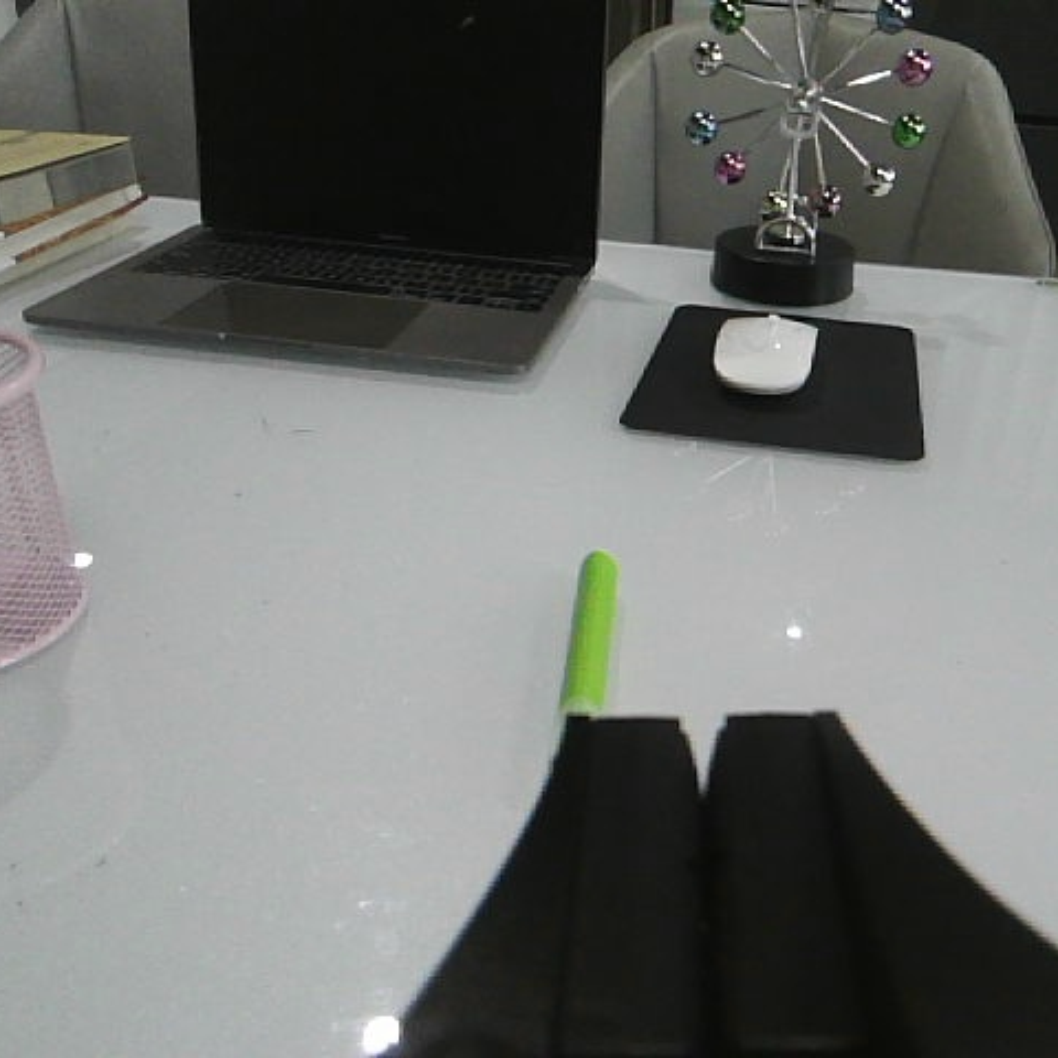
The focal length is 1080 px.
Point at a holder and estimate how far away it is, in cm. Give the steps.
Position in the image: (25, 503)
Endpoints: (37, 349), (37, 653)
Size in pixels = 653 - 349 = 304 px
True size: about 10.6 cm
Depth = focal length * true size / size in pixels = 1080 * 10.6 / 304 = 37.7 cm
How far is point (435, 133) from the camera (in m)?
0.781
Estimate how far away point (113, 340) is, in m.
0.639
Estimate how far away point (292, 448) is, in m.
0.537
